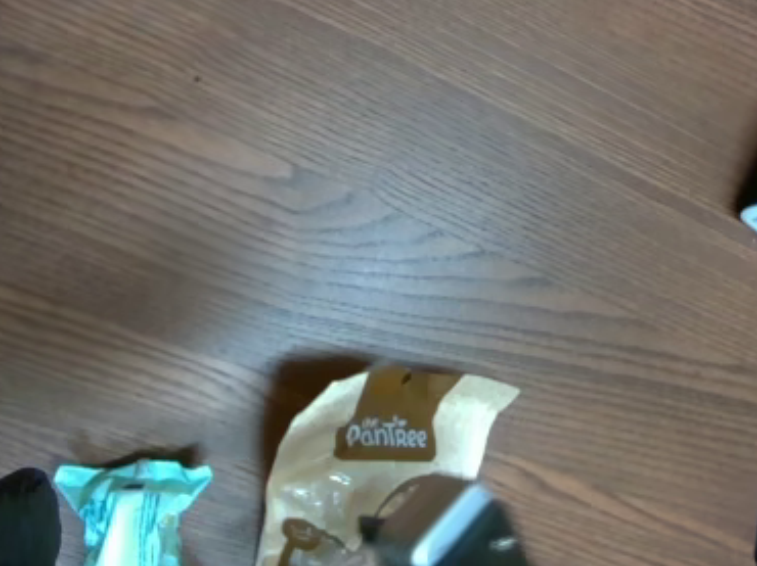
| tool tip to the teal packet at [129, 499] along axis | 18.3 centimetres |
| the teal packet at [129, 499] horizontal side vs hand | Left |
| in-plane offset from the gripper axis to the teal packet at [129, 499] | Left: 13.9 centimetres, then down: 18.2 centimetres |
